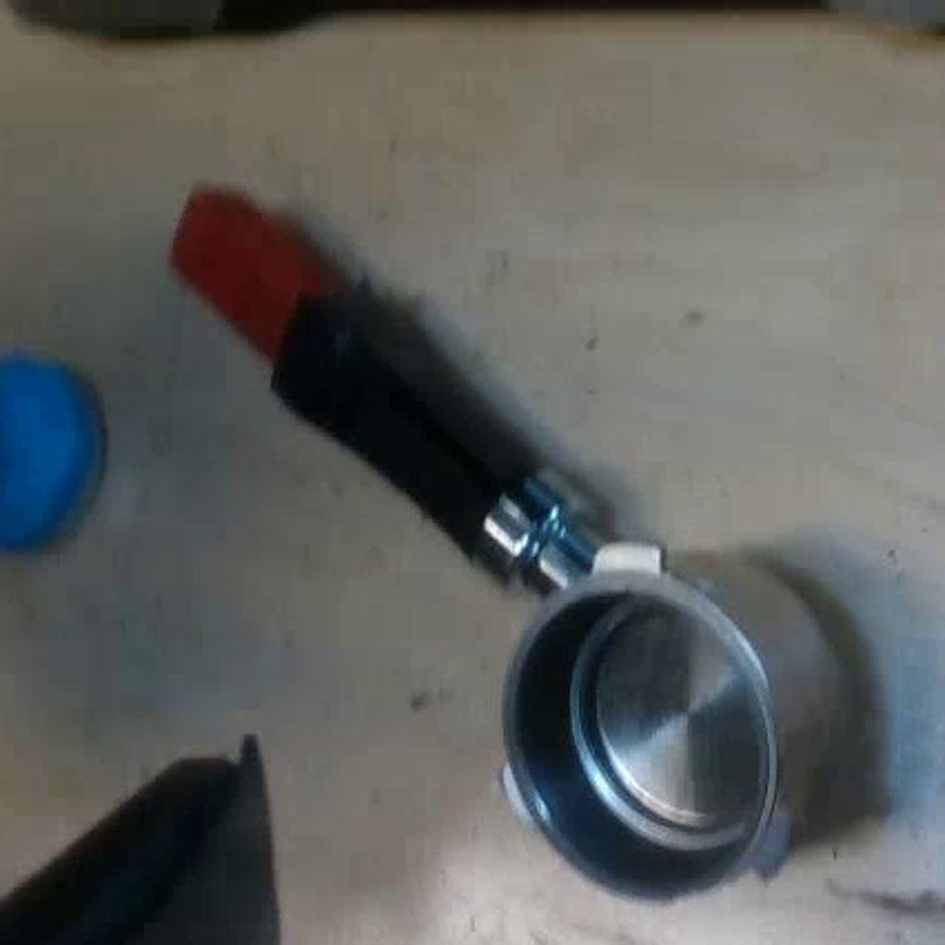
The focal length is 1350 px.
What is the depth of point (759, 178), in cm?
29.2
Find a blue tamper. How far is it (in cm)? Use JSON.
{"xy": [5, 455], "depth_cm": 34.9}
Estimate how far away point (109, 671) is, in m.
0.35
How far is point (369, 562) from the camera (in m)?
0.32
